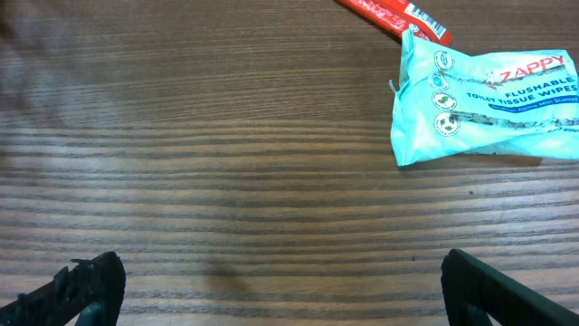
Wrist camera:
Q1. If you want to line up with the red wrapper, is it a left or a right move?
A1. Right

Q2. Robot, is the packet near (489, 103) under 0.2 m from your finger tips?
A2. Yes

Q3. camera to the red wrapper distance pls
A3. About 0.205 m

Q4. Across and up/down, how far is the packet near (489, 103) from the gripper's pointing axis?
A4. Right 0.118 m; up 0.029 m

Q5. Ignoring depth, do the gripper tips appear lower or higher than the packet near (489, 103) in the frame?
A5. Lower

